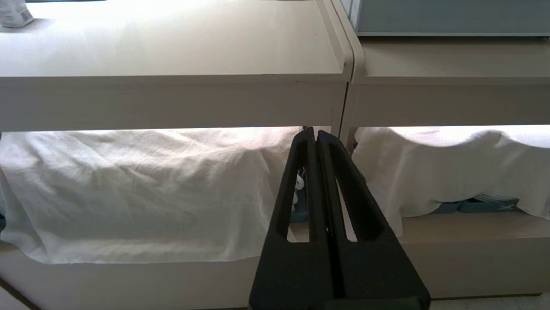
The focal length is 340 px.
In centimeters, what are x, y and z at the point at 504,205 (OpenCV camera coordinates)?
(62.8, 13.7, 88.9)

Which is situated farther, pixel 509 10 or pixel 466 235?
pixel 466 235

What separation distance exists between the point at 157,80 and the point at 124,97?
0.204 feet

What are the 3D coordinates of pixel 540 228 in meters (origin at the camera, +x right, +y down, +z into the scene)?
(0.717, 0.198, 0.873)

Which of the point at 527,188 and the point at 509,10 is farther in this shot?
the point at 527,188

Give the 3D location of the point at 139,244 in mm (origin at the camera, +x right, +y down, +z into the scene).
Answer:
(-333, 220, 832)

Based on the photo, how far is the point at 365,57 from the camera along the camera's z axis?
47.4 centimetres

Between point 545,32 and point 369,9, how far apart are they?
31.5cm

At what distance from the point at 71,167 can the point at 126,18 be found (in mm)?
388

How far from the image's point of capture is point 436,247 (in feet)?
2.834

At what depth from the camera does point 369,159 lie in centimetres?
86.0

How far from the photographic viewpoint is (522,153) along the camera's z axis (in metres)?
0.754

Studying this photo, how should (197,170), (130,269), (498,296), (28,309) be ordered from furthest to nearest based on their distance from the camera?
(498,296)
(28,309)
(130,269)
(197,170)

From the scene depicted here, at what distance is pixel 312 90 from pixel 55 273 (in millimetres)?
830

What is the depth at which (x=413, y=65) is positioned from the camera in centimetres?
50.7

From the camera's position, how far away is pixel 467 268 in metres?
0.959

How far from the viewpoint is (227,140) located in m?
0.795

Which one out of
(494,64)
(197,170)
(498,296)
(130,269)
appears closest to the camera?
(494,64)

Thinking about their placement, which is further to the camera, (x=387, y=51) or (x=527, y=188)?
(x=527, y=188)

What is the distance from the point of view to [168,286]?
954mm

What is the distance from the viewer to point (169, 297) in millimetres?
1010

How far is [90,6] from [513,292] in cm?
147.1

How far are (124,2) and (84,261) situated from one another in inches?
23.59
